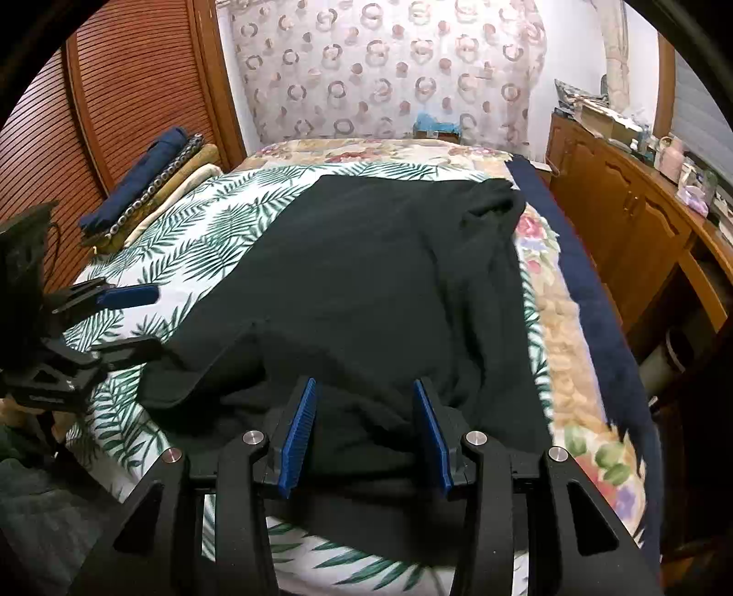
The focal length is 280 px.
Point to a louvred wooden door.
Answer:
(115, 91)

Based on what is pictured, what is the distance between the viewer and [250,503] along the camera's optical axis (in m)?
0.05

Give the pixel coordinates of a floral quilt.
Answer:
(573, 344)

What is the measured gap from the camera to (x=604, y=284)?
1.01 metres

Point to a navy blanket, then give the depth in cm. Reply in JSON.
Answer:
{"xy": [596, 298], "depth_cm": 53.5}

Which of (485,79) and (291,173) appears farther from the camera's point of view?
(485,79)

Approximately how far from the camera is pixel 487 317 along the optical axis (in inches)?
6.26

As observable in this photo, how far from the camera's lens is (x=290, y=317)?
0.18 meters

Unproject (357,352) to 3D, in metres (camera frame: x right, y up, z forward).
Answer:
(-0.007, -0.024, 0.158)

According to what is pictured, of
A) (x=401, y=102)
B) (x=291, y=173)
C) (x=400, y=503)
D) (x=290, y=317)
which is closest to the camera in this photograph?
(x=400, y=503)

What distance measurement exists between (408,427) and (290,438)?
0.211 ft

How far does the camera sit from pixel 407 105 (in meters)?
1.61

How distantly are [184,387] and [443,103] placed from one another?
2.09 m

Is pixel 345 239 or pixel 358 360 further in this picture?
pixel 345 239

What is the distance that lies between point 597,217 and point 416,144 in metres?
1.00

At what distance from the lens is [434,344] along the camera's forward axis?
0.524 ft

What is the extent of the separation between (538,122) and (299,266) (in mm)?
2132

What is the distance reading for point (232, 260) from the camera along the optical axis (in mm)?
259

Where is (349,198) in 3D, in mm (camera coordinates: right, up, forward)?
(-23, 119, 295)

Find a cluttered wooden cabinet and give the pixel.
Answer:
[619,206]

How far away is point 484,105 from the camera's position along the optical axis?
4.751 ft

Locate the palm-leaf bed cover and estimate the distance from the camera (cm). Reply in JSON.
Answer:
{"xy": [206, 229], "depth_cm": 31.4}

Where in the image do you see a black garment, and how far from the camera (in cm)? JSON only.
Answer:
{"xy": [367, 275], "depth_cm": 20.5}
